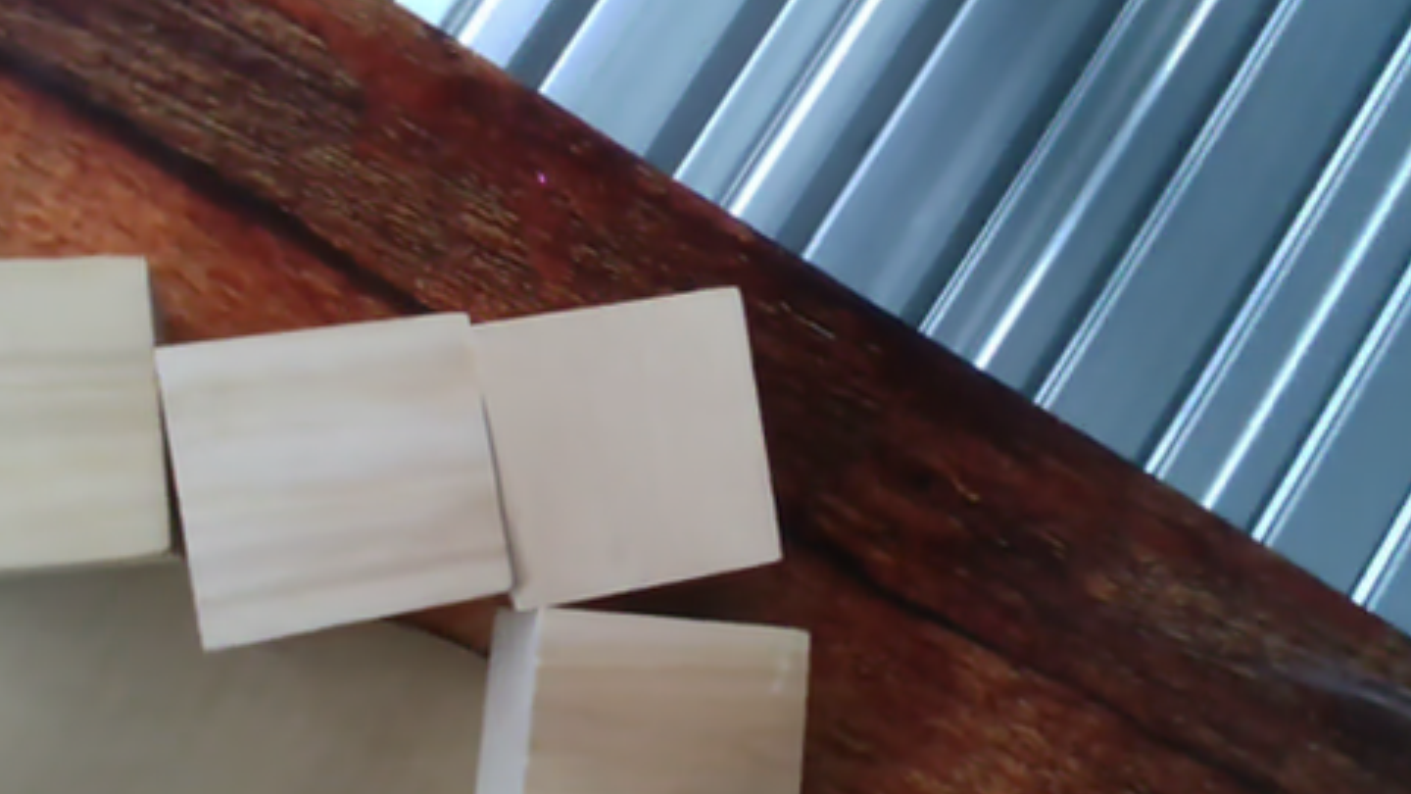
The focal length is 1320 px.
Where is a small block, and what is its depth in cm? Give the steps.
Location: (621, 380)
Opposite edges: (605, 308), (648, 587)
Apparent size = sqrt((648 - 605)^2 + (587 - 308)^2) = 282 px
Physical size: about 5.9 cm
Depth = focal length * physical size / apparent size = 1320 * 5.9 / 282 = 27.6 cm
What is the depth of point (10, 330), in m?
0.246
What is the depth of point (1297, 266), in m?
0.382
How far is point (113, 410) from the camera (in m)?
0.250
